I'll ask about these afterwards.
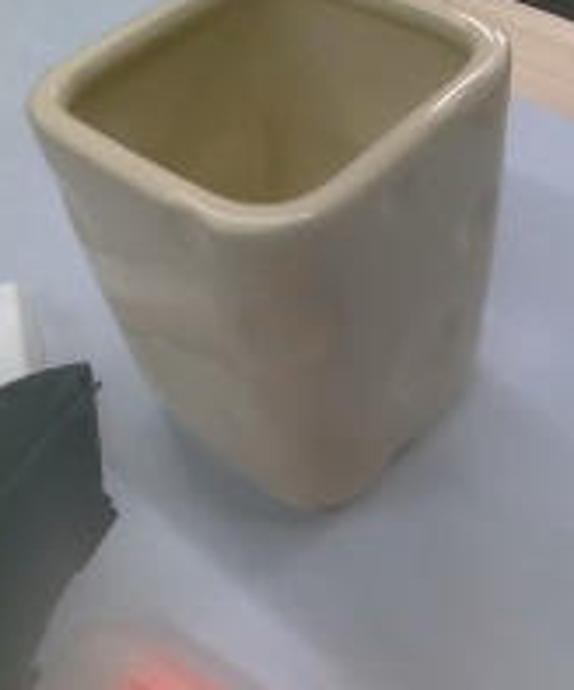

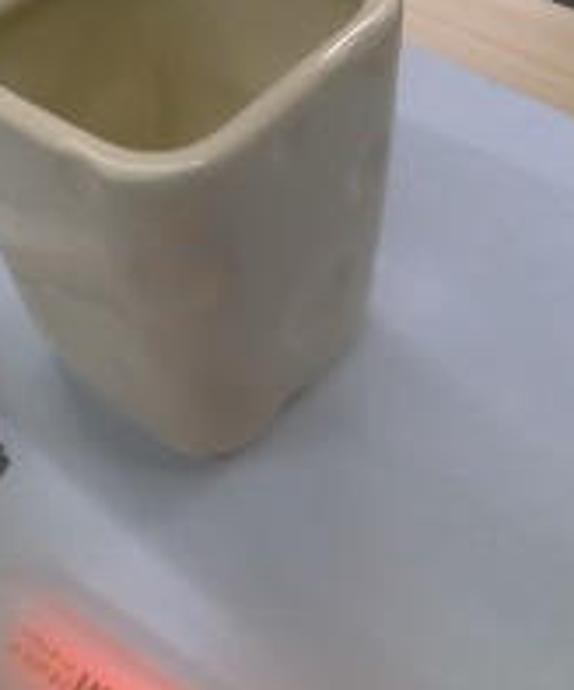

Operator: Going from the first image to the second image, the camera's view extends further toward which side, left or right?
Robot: right
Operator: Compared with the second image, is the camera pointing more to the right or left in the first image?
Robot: left
